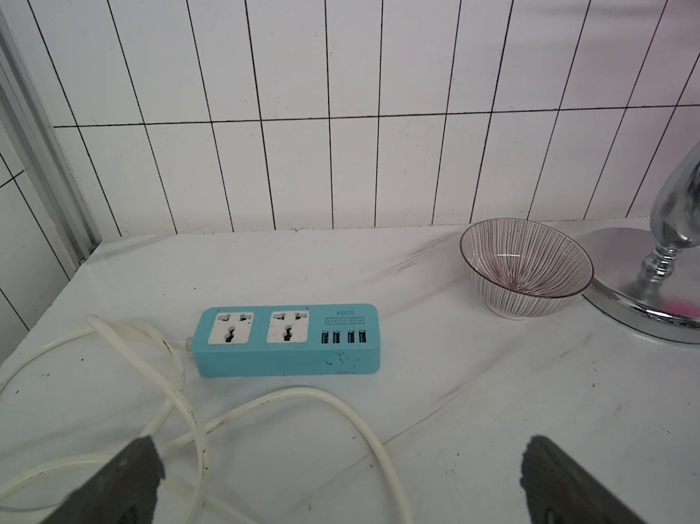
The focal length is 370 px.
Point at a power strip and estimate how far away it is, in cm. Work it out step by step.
Location: (250, 341)
Edge pixels: (191, 342), (379, 338)
Apparent span = sqrt((379 - 191)**2 + (342 - 338)**2) = 188 px
True span ~ 15.3 cm
Depth = focal length * true span / apparent span = 370 * 15.3 / 188 = 30.1 cm
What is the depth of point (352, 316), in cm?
32.2
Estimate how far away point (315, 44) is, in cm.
37.7
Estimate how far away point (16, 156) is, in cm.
40.8
